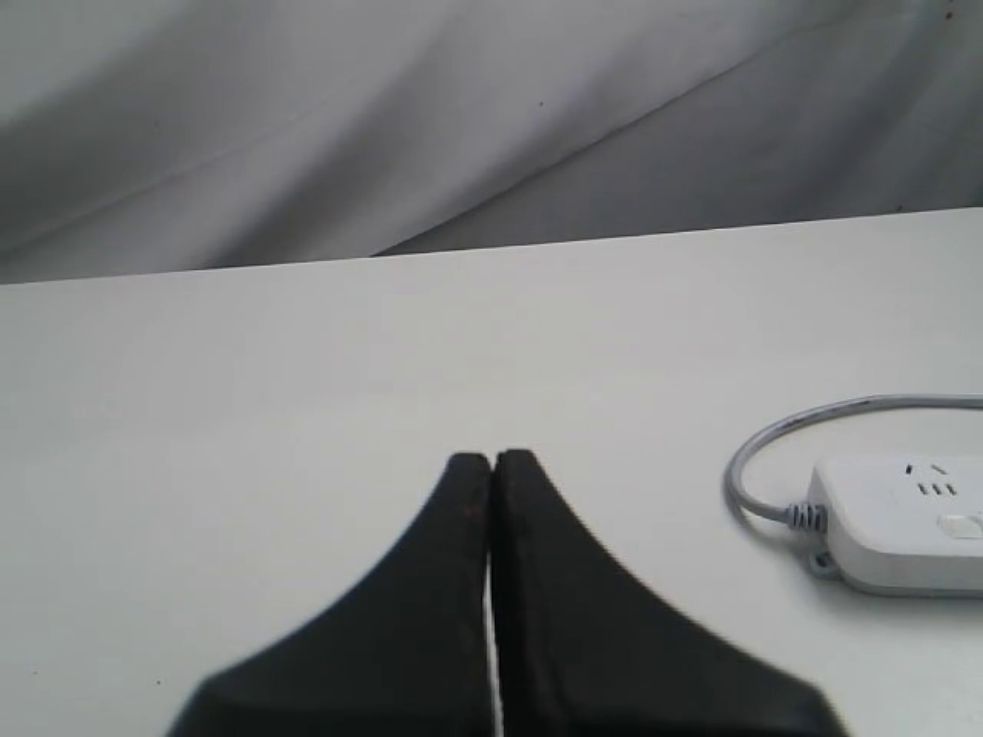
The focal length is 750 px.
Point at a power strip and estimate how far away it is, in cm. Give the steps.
Pixel: (902, 536)
Edges: (895, 455), (895, 593)
Size in pixels = 593 − 455 = 138 px
Actual size ≈ 6.5 cm
Distance = focal length × actual size / size in pixels = 750 × 6.5 / 138 = 35.3 cm
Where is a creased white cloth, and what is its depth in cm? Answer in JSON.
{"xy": [182, 134], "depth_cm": 85.9}
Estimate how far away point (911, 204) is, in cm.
103.6
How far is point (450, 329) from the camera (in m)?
0.57
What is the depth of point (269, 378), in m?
0.53
